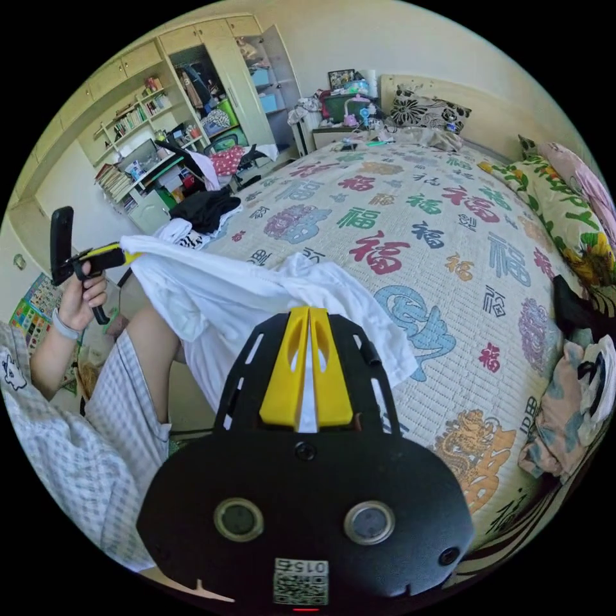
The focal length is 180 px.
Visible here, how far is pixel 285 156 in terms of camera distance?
1.97 metres

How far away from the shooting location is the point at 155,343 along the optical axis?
356mm

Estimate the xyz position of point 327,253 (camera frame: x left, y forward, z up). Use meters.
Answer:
(-0.039, 0.387, 0.131)

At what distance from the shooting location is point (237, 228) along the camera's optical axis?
0.55 m

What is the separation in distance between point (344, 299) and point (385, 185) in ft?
1.59

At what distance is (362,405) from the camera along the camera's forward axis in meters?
0.06

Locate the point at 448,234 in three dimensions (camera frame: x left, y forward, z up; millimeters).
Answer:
(-339, 338, 191)

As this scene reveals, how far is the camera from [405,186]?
0.47 meters

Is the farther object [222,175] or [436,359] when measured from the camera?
[222,175]

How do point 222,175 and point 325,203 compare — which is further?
point 222,175

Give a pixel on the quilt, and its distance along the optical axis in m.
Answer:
[410,218], 0.384 m

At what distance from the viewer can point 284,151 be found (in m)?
2.00

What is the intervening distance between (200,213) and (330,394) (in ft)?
2.23

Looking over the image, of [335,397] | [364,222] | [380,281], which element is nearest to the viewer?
[335,397]

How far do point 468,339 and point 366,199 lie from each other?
467 millimetres

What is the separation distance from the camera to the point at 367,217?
16.51 inches

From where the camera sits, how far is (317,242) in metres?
0.41

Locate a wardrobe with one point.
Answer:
(192, 96)

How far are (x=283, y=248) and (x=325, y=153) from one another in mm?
869
